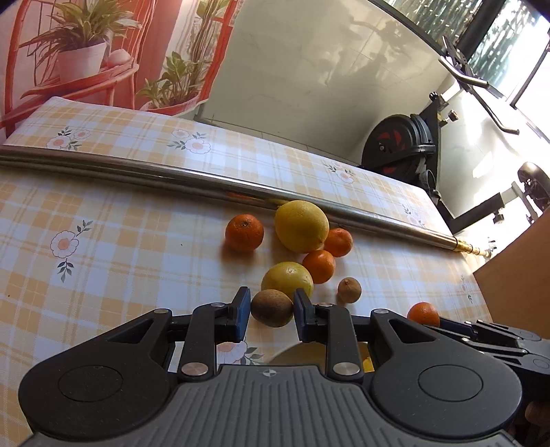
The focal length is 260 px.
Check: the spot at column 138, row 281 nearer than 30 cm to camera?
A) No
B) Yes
B
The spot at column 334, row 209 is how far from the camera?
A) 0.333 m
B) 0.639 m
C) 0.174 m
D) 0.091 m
A
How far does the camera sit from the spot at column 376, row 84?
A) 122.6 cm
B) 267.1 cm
A
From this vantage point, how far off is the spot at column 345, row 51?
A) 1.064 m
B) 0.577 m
A
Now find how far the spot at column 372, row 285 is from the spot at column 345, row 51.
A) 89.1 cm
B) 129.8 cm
B
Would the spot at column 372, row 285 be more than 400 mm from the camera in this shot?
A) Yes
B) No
B
